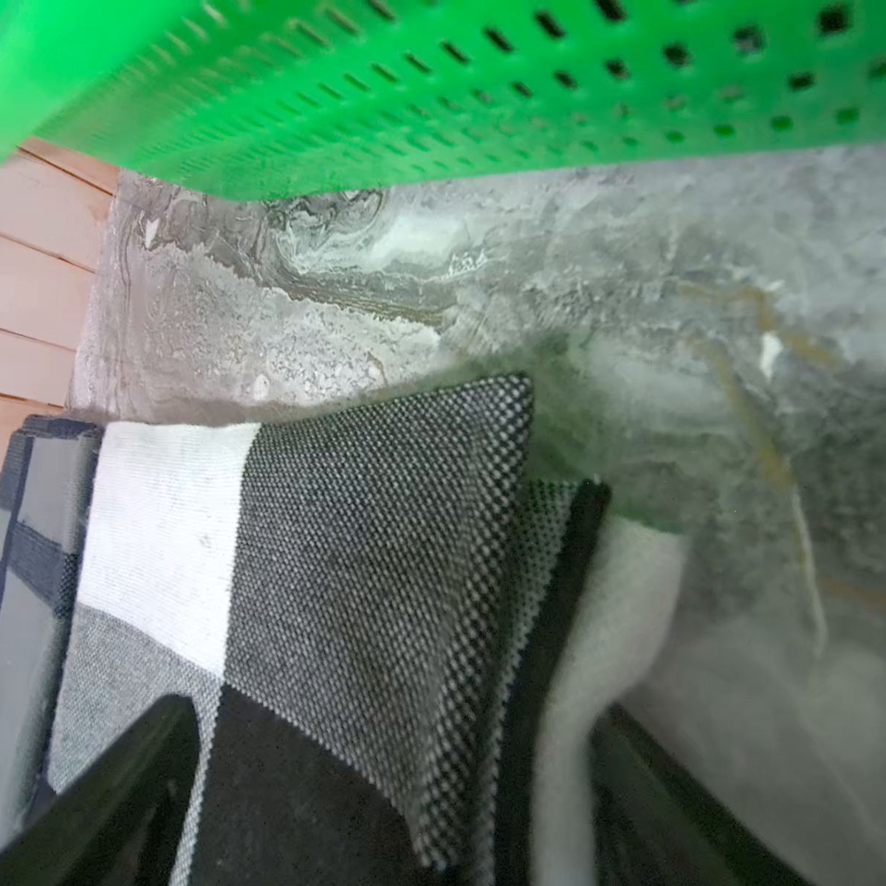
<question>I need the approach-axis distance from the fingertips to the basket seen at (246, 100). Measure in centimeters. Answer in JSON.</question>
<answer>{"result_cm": 6.8}</answer>
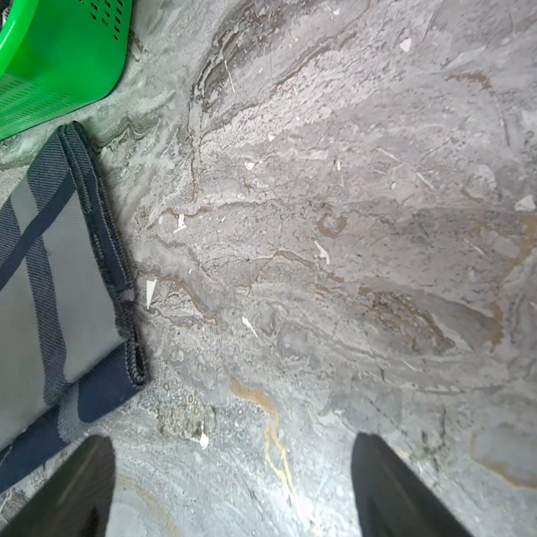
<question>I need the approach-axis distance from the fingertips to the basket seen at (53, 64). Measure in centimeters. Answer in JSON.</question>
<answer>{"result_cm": 23.7}</answer>
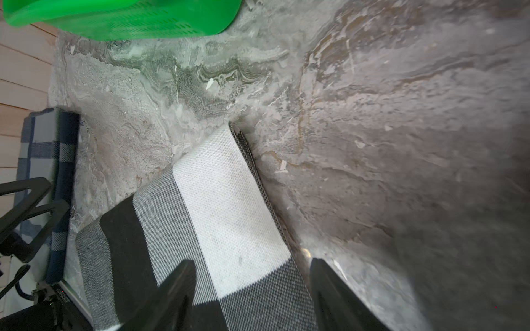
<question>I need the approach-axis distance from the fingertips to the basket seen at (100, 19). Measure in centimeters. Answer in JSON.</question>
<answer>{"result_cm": 19.0}</answer>
